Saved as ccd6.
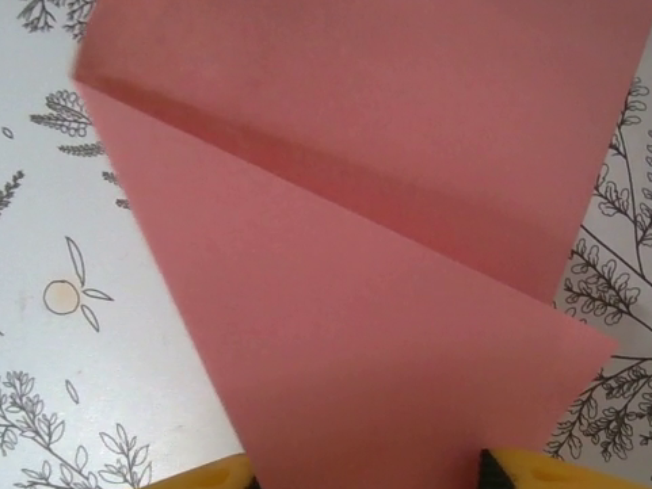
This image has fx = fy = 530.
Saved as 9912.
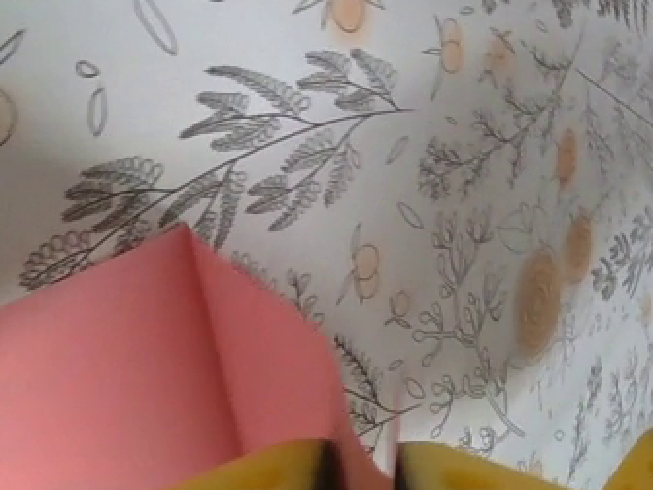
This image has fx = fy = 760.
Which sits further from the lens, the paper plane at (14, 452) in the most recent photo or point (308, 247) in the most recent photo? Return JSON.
{"result": "point (308, 247) in the most recent photo"}
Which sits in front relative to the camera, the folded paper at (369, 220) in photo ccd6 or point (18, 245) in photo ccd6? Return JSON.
{"result": "folded paper at (369, 220) in photo ccd6"}
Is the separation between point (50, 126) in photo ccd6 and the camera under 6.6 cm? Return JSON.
{"result": false}
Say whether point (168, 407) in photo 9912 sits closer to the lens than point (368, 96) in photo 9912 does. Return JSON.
{"result": true}
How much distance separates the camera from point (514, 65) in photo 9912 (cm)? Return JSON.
{"result_cm": 23.9}
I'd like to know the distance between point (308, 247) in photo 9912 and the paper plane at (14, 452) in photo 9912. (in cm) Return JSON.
{"result_cm": 7.3}
